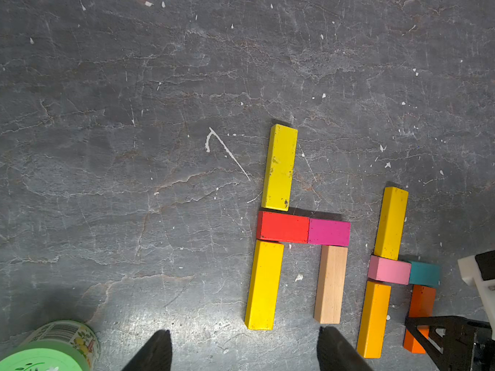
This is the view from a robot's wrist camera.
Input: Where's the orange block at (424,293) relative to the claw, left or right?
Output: right
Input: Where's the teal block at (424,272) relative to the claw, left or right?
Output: right
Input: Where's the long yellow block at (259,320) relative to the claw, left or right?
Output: right
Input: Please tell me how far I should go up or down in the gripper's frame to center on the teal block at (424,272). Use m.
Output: 0.145 down
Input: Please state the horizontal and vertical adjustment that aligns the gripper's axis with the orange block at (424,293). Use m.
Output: 0.256 to the right and 0.171 down
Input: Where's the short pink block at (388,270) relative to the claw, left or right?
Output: right
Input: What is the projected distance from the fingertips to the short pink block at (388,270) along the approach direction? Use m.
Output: 0.193
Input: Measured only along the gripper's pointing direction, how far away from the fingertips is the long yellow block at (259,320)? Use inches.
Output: 4.8
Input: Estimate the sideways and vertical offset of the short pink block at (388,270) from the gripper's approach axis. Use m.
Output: 0.190 to the right and 0.128 down
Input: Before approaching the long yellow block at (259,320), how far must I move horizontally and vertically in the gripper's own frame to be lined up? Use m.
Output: 0.015 to the right and 0.134 down
